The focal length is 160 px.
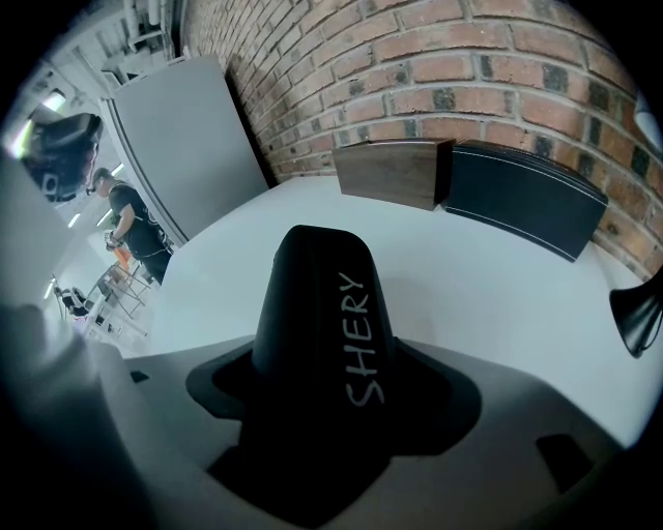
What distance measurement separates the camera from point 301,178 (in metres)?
0.590

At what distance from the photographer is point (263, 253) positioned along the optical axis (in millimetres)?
245

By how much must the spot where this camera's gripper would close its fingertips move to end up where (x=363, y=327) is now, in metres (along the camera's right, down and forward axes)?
(0.027, -0.011, -0.012)

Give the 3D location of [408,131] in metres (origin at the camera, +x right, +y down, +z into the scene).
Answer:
(0.160, -0.271, 0.251)

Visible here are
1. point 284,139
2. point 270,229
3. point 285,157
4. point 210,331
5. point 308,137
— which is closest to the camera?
point 210,331

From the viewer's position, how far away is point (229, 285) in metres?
0.208

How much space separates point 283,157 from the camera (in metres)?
0.631

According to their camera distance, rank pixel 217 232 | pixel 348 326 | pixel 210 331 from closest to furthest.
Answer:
pixel 348 326
pixel 210 331
pixel 217 232

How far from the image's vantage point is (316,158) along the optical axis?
49.7 cm

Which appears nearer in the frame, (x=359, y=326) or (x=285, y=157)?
(x=359, y=326)

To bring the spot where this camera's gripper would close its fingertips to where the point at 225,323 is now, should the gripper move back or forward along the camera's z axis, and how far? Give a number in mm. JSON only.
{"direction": "forward", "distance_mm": 52}

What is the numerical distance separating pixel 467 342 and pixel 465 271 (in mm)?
72

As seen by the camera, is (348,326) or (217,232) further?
(217,232)

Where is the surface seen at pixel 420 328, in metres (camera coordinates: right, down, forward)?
(0.069, 0.052, 0.107)

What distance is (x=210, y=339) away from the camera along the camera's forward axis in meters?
0.146

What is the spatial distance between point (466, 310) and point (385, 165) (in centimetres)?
22.5

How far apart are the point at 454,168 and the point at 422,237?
0.102m

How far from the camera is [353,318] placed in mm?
96

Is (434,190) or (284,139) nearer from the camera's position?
(434,190)

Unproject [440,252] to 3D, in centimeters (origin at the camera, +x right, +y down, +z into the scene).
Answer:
(12.1, -1.1, 15.3)

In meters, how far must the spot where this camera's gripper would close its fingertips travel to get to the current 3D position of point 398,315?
0.064

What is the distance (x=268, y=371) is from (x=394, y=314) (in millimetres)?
102

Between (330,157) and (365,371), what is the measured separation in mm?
547

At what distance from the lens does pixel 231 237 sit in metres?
0.340

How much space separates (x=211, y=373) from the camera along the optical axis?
62 mm

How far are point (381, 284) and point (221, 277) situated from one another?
0.813ft

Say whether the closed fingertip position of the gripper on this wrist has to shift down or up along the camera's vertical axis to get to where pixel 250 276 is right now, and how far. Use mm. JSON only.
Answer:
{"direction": "up", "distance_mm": 31}
